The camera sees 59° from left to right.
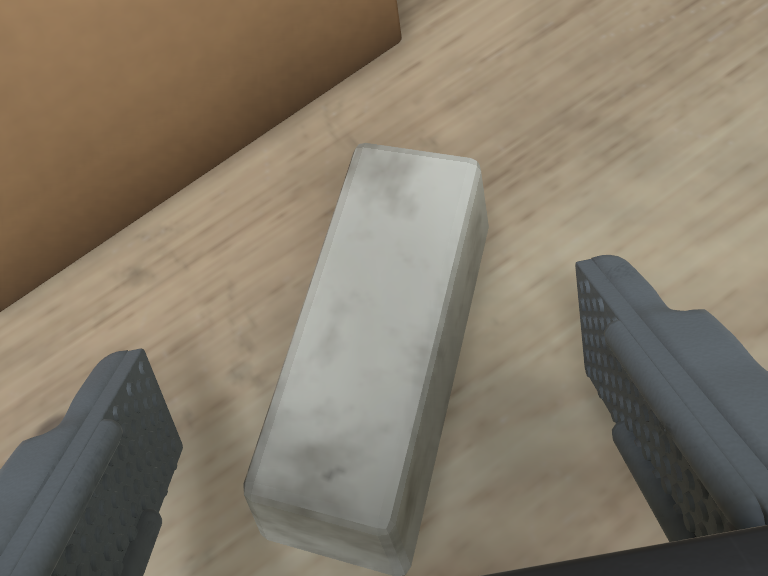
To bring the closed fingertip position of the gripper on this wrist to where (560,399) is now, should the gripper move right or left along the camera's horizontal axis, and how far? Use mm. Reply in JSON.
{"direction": "right", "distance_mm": 50}

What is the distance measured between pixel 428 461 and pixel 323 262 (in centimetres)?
5.5

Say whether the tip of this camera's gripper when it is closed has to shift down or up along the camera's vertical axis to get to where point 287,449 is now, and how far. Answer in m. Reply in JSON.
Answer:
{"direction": "down", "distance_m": 0.019}

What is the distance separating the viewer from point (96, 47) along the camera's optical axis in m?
0.167

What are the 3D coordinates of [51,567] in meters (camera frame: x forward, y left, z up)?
(0.097, 0.047, -0.040)

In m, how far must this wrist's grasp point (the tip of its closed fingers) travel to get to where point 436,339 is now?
0.016

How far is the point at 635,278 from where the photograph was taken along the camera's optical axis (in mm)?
131

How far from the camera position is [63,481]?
10.9 cm

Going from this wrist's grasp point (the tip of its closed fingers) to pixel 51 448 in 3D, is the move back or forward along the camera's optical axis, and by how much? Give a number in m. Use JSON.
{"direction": "back", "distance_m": 0.036}

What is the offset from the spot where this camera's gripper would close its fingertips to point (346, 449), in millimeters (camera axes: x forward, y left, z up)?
(-7, 5, -19)

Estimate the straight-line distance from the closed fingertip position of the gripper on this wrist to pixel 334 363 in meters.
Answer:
0.008

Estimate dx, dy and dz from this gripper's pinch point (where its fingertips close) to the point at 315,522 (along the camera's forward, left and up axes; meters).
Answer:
(-0.007, 0.011, -0.034)

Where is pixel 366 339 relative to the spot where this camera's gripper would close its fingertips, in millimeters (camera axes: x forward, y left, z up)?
(3, 1, 4)

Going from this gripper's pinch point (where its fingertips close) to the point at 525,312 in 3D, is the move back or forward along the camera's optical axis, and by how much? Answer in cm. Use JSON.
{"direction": "forward", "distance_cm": 3.7}

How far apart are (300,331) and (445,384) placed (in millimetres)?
40

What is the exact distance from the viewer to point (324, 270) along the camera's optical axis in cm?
16.4

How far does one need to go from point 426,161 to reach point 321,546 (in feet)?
0.321

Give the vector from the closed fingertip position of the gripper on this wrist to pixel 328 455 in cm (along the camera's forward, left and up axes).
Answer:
(-0.7, 0.9, -2.0)

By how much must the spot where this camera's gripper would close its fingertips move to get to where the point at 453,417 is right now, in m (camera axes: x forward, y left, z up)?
(0.027, -0.022, -0.018)

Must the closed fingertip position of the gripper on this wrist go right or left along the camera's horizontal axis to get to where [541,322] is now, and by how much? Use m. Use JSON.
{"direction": "right", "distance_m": 0.047}
